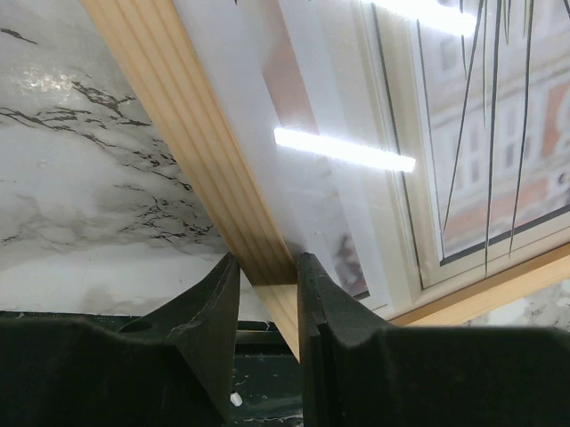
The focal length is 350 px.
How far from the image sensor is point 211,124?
0.115 m

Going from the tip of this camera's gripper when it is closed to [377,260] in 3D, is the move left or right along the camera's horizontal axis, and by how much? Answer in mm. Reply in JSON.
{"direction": "right", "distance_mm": 50}

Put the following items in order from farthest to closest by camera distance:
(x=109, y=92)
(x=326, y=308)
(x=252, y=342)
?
(x=252, y=342)
(x=109, y=92)
(x=326, y=308)

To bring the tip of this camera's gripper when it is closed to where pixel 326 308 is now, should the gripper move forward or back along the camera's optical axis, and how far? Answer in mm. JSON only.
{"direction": "back", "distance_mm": 63}

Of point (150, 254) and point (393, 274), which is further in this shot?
point (393, 274)

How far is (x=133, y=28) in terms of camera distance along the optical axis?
0.322 feet

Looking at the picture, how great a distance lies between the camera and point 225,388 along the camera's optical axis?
95mm

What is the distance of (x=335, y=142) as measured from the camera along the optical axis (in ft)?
0.444

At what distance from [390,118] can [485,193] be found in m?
0.067

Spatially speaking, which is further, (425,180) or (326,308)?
(425,180)

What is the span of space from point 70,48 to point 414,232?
15.3 centimetres

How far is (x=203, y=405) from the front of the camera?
0.229 ft

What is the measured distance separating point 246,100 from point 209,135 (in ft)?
0.059

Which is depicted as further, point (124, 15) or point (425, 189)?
point (425, 189)

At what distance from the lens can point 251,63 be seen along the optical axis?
115mm

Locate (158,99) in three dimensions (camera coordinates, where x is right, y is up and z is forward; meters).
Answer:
(-0.040, 0.037, 0.108)

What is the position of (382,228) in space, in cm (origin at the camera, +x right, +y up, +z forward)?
(4.4, -0.5, 16.1)

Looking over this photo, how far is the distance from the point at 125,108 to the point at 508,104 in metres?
0.148

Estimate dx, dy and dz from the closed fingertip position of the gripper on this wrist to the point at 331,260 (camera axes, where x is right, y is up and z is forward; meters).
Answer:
(0.027, -0.001, 0.015)

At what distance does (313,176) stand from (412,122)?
45 mm

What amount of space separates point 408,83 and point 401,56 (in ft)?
0.034

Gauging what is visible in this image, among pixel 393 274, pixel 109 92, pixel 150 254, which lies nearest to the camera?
pixel 109 92

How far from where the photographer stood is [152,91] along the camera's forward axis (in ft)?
0.350

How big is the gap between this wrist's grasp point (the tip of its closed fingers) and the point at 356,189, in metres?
0.047

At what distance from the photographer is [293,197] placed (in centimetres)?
14.4

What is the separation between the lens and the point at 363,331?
7.0 cm

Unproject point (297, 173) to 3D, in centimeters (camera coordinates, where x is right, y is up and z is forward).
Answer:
(0.4, 1.8, 13.8)
